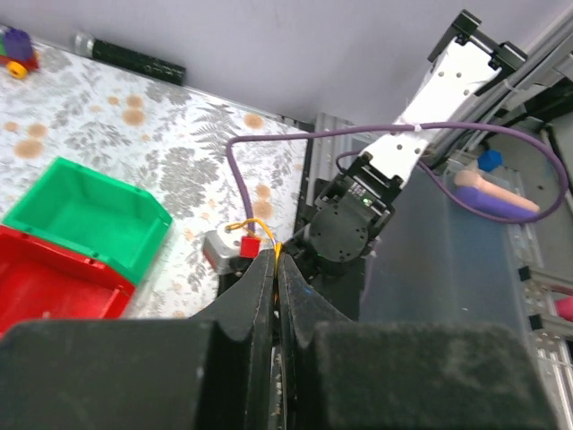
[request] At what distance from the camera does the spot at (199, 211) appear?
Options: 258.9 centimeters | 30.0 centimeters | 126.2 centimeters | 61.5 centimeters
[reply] 61.5 centimeters
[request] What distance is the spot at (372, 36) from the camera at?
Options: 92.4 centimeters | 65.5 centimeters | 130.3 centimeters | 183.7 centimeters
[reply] 65.5 centimeters
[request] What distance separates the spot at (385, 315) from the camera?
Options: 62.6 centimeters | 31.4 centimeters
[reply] 62.6 centimeters
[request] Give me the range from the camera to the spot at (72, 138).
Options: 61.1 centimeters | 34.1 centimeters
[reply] 61.1 centimeters
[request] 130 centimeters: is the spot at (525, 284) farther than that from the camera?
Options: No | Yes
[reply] No
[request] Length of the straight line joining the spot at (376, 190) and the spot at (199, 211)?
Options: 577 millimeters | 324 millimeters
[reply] 324 millimeters
